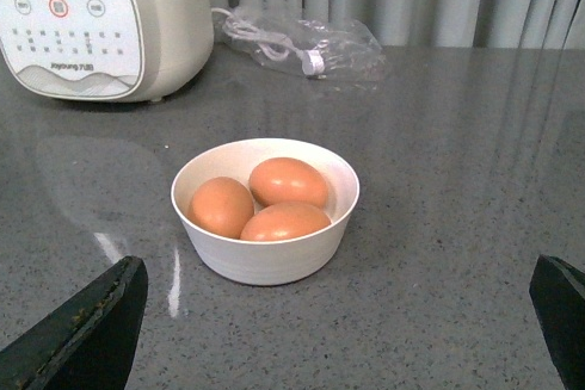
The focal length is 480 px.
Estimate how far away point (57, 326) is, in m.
0.075
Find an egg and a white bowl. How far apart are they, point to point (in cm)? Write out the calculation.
Egg: pixel (288, 220), depth ~ 27.7 cm
White bowl: pixel (244, 261), depth ~ 26.7 cm
Gap across the image ~ 3.3 cm
Depth gap = 27.7 - 26.7 = 1.0 cm
Distance = sqrt(gap across the image**2 + depth gap**2) = sqrt(3.3**2 + 1.0**2) = 3.4 cm
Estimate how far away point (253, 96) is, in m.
0.548
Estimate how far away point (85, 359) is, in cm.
7.6
